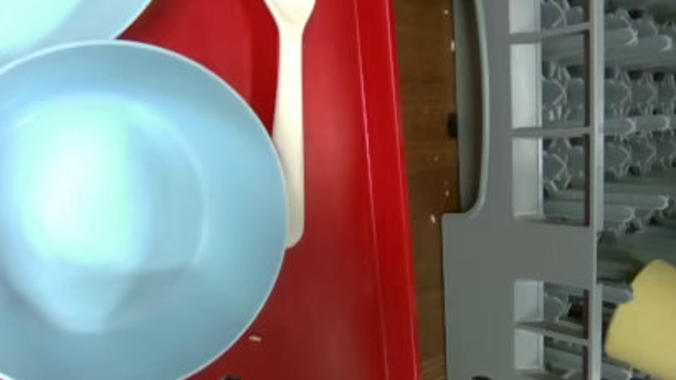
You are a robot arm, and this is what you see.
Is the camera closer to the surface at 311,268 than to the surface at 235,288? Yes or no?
no
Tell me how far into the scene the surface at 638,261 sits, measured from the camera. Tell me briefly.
Somewhere near 38.7 centimeters.
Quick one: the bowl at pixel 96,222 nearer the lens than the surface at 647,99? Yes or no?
yes
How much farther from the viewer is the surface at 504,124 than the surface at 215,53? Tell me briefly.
Depth difference is 6.1 centimeters.
